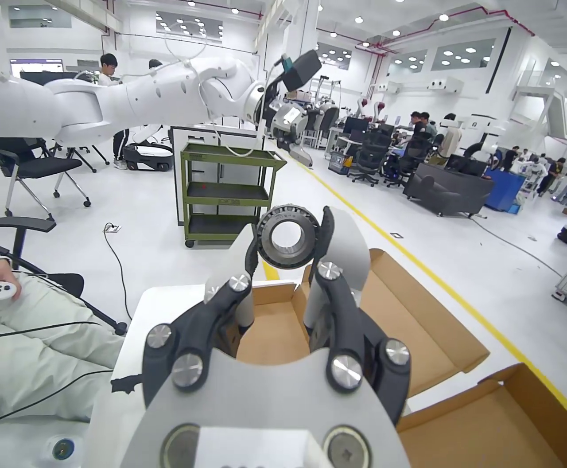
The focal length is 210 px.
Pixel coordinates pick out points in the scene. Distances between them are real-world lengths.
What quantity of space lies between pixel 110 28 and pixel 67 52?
1.22 metres

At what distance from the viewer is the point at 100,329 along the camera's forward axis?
619 millimetres

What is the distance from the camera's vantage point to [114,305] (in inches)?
43.58

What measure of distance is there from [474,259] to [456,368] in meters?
2.31

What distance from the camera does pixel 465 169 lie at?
2624 mm

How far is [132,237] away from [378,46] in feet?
23.89

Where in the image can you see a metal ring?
[286, 258]

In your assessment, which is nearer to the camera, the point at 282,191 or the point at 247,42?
the point at 282,191

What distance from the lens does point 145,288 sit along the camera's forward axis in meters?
1.23

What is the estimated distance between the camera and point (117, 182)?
7.848 feet

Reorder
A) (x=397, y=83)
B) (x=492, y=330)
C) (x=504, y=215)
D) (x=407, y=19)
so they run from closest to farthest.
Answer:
(x=492, y=330)
(x=504, y=215)
(x=407, y=19)
(x=397, y=83)

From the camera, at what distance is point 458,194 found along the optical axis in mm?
2598

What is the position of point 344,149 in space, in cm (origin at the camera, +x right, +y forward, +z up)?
(120.2, 381.9, 135.4)

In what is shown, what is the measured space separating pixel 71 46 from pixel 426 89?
8861mm

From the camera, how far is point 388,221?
8.045 feet

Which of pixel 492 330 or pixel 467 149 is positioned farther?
pixel 467 149

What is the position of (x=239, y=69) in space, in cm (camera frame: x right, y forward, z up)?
(-7.7, 40.4, 30.0)

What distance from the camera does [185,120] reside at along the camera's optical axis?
44.0 centimetres
